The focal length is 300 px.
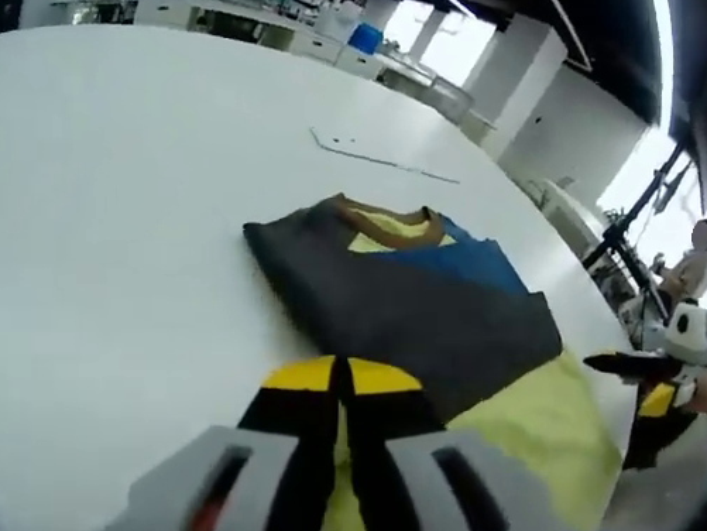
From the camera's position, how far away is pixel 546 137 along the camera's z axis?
377.4 cm

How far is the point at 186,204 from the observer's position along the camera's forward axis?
7.57 inches

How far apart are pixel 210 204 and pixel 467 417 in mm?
242

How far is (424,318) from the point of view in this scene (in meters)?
0.217

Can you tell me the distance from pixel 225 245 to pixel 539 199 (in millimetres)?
3280

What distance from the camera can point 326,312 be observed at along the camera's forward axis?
178 mm

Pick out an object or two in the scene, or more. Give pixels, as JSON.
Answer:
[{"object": "white table", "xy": [69, 198]}]

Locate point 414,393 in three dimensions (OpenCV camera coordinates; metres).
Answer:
(0.019, 0.040, 0.085)

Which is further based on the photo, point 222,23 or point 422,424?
point 222,23

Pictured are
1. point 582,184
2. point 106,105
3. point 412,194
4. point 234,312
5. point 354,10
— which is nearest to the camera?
point 234,312

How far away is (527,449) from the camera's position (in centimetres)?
17.5

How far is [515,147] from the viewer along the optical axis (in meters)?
4.257

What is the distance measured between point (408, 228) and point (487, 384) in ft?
0.563

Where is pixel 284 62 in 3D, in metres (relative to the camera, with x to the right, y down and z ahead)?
(-0.169, -0.501, 0.599)

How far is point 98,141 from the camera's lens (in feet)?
0.581

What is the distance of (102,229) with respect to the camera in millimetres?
140

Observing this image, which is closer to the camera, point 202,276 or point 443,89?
point 202,276

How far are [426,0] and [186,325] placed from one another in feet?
24.049
